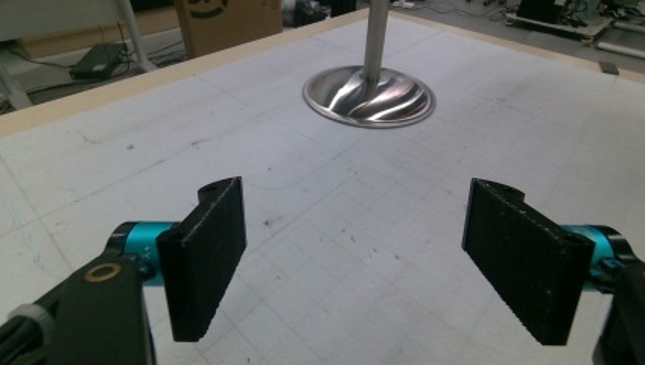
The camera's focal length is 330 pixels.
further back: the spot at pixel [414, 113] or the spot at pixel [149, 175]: the spot at pixel [414, 113]
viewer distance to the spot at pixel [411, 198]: 25.1 cm
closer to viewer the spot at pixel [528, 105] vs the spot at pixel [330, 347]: the spot at pixel [330, 347]
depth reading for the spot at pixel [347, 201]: 24.6 cm
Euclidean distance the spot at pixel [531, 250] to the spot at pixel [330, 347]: 12.3 cm
